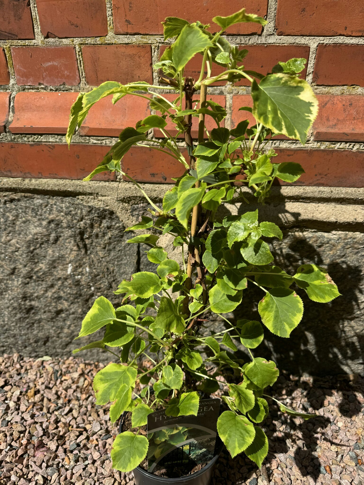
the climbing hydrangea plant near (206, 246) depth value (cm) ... 64.2
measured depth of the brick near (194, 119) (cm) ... 84.1
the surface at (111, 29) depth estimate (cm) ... 77.7
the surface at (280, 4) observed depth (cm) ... 73.6
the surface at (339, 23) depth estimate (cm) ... 74.4
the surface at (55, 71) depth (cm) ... 82.6
